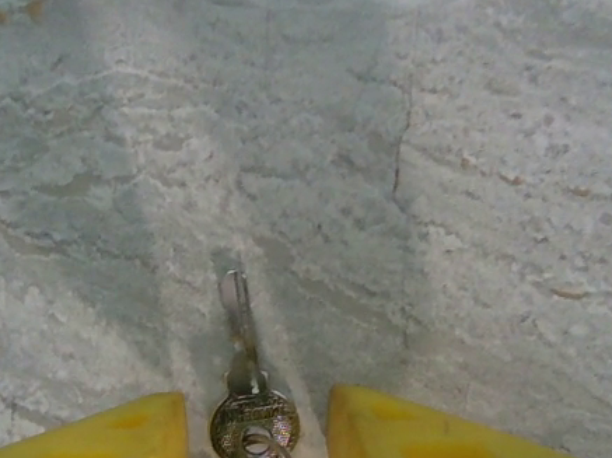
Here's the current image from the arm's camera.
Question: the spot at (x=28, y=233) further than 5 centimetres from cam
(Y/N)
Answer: Y

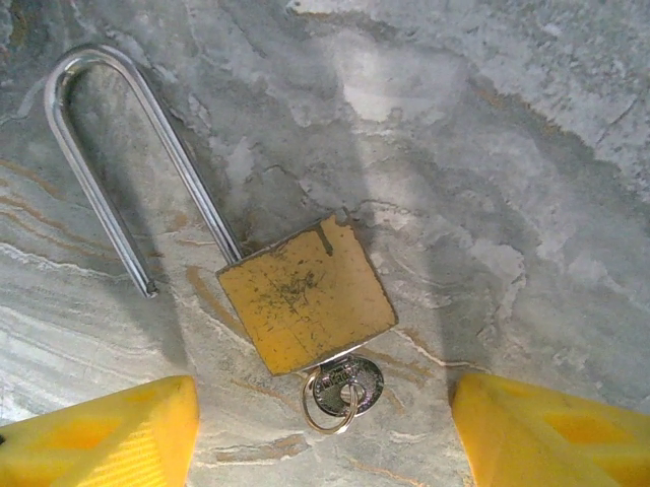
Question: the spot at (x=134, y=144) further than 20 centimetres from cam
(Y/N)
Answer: N

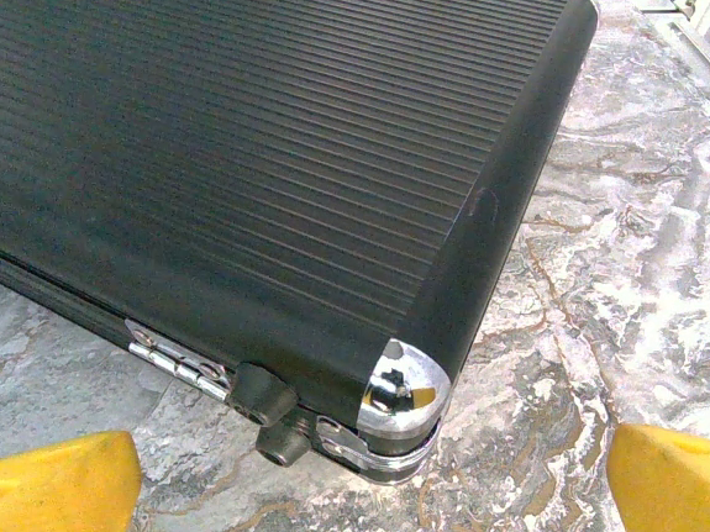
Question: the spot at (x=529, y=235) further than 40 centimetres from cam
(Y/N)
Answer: N

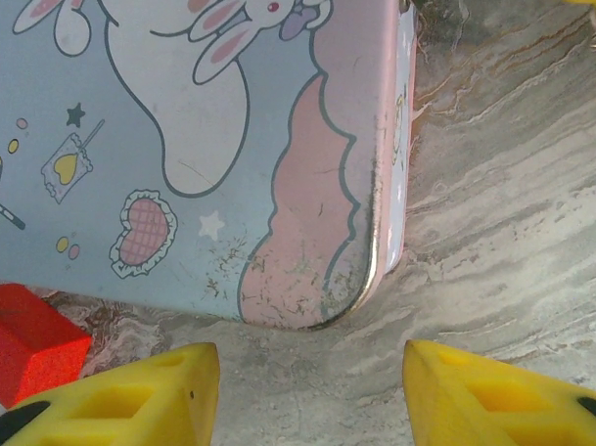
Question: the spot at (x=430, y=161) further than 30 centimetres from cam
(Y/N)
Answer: N

